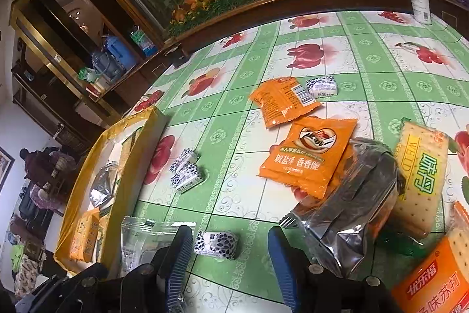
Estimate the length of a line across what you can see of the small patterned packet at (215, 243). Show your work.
Real size ≈ 2.0 cm
Endpoints: (214, 257), (217, 231)
Size in the image = √((217 - 214)² + (257 - 231)²) = 26 px
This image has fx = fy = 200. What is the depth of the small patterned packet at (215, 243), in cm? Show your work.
Depth = focal length × real size / size in the image = 200 × 2.0 / 26 = 15.4 cm
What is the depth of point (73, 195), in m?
0.32
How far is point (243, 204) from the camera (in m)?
0.18
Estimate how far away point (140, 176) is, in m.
0.27
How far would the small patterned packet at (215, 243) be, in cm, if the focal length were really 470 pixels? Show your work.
Depth = focal length × real size / size in the image = 470 × 2.0 / 26 = 36.2 cm
